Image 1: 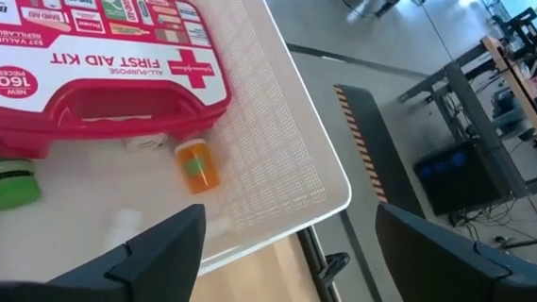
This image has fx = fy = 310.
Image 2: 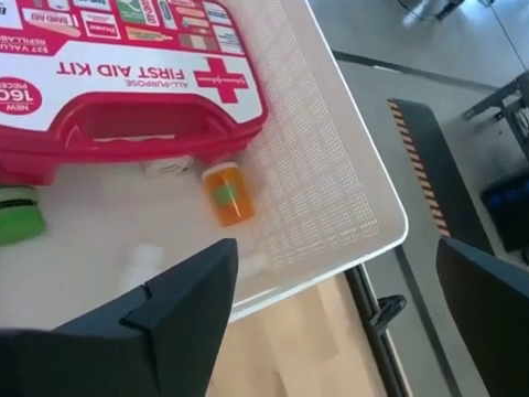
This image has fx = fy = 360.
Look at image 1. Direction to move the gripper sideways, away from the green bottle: right.
